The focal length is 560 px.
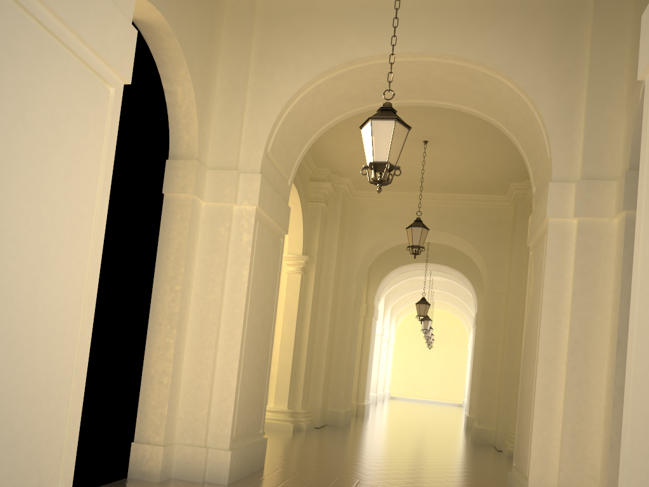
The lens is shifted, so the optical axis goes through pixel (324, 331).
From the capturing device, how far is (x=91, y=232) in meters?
3.97

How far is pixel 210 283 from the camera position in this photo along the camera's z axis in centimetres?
715

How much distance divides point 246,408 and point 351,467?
249 cm

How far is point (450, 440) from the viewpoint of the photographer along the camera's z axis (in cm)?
1476

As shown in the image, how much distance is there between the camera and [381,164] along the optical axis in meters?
5.25

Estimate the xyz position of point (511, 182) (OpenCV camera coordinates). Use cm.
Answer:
(463, -370, 1376)

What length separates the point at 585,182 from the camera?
6.29 metres

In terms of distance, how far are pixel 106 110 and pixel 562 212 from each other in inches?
195

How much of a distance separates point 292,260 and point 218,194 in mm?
6489

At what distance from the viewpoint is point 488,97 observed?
7.48 m

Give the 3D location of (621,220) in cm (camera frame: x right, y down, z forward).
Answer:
(324, -121, 606)

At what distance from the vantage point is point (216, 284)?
714 centimetres

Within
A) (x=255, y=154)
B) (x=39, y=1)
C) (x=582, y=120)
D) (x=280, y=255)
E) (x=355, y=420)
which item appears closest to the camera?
(x=39, y=1)

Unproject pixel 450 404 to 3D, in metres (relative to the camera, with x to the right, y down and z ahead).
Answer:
(8.13, 4.63, 35.67)

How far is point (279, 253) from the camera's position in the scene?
8406mm

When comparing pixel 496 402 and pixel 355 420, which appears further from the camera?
pixel 355 420

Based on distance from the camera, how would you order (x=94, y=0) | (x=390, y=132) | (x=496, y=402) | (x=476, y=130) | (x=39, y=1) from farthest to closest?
(x=496, y=402) → (x=476, y=130) → (x=390, y=132) → (x=94, y=0) → (x=39, y=1)

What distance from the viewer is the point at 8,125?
3161 mm

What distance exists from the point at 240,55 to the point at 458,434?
12.7 meters

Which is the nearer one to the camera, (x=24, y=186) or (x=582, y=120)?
(x=24, y=186)

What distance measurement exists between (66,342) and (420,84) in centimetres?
609

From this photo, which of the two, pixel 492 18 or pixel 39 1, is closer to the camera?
pixel 39 1

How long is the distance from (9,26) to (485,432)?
533 inches
